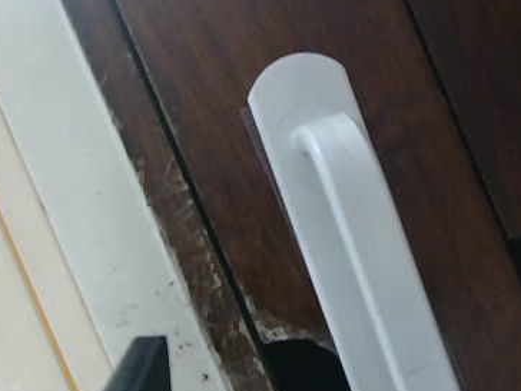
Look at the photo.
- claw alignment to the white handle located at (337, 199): 8 mm to the left; 30 mm up
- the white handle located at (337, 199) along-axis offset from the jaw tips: 11 mm
